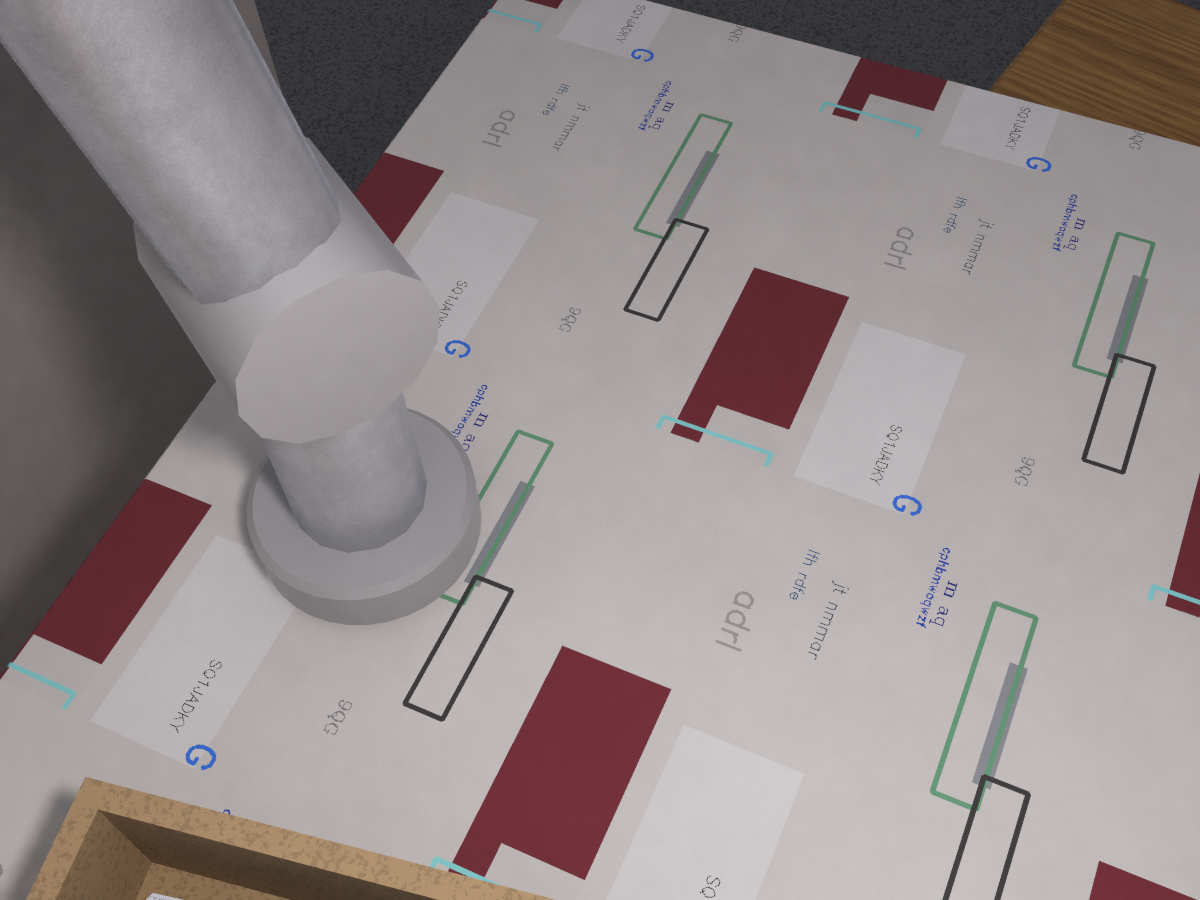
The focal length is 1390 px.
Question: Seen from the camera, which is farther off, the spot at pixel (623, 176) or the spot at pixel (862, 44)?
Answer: The spot at pixel (862, 44)

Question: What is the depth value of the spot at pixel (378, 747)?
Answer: 65.5 cm

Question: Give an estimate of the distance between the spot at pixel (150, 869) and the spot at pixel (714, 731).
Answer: 26.4 cm

